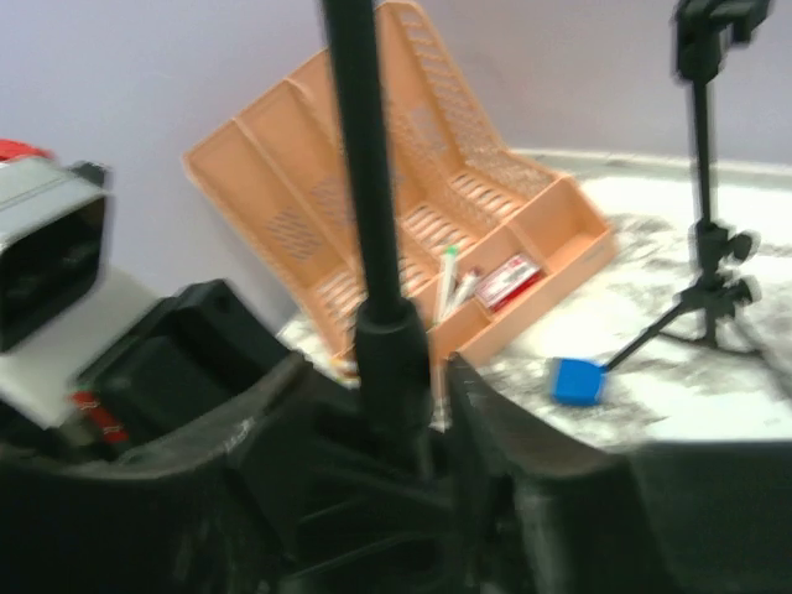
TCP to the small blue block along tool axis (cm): 15.3
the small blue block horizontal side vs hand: right
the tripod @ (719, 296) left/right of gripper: right
